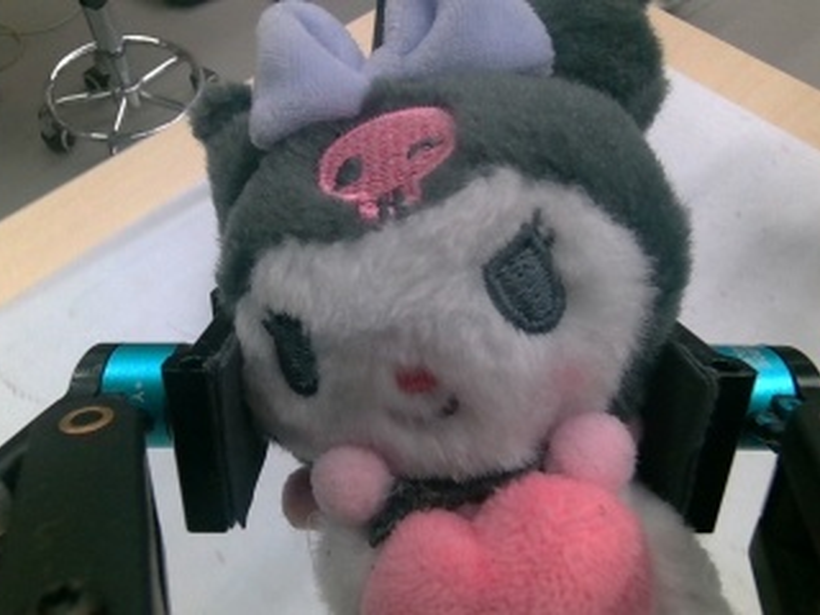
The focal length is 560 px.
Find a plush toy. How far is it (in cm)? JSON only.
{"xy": [452, 275], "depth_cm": 6.9}
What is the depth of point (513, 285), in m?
0.069
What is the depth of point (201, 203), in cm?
36.5
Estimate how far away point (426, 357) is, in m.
0.070
